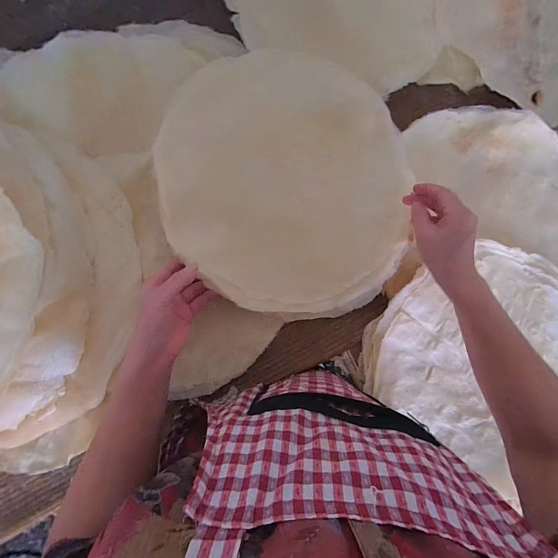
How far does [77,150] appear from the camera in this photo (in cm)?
37.3

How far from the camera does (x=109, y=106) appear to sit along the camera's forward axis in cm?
39.2

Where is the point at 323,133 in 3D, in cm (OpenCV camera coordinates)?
(6.4, -20.7, 41.1)

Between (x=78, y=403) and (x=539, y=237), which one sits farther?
(x=539, y=237)

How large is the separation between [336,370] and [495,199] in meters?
0.380

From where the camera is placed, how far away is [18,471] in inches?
15.25

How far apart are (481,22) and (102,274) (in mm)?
705

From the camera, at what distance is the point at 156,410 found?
317mm

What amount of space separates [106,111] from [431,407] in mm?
640

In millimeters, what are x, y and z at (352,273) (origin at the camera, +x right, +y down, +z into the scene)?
(105, -8, 411)

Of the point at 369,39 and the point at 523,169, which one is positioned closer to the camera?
the point at 369,39

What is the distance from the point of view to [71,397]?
1.228 ft

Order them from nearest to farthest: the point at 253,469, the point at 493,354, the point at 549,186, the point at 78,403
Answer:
1. the point at 253,469
2. the point at 493,354
3. the point at 78,403
4. the point at 549,186

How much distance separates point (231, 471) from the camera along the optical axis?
0.728 feet

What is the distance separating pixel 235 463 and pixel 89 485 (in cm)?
15.6

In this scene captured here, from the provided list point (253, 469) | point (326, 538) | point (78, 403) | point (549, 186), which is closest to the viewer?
point (326, 538)

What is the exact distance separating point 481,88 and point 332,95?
10.34 inches

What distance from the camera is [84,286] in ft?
1.229

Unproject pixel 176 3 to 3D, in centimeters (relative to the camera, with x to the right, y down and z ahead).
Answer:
(-14.7, -39.7, 41.5)

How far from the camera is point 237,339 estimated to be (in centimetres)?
41.4

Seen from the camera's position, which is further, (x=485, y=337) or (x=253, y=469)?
(x=485, y=337)

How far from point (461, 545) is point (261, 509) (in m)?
0.121

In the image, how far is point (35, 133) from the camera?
35.6cm
